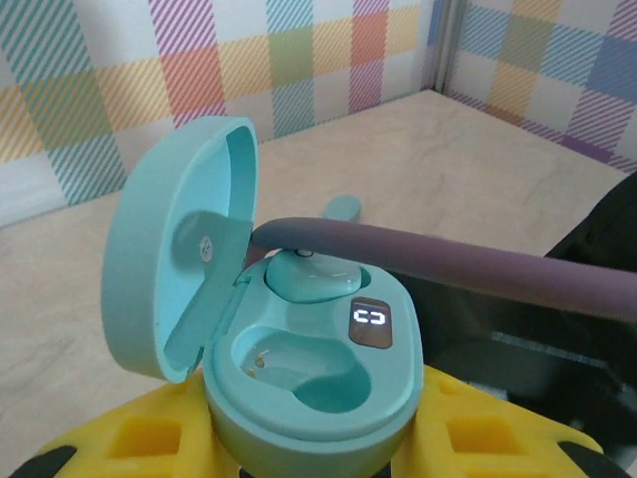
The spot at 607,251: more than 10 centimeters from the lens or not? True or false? True
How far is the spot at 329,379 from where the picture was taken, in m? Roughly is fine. Roughly 0.08 meters
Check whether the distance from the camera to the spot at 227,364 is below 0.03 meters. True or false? False
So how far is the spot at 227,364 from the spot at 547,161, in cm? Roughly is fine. Roughly 76 centimeters
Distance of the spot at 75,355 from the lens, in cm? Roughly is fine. Roughly 41 centimeters
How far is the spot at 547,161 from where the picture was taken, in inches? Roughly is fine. Roughly 28 inches
